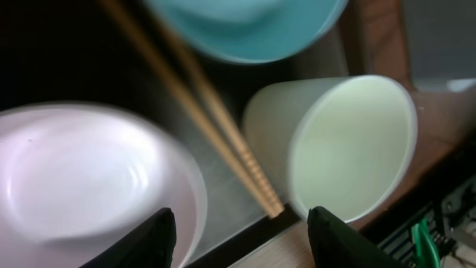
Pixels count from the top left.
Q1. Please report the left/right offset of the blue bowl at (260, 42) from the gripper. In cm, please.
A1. Right 1.3 centimeters

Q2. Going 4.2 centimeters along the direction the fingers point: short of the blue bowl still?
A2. Yes

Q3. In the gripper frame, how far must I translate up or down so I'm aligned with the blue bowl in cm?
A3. Up 5.9 centimeters

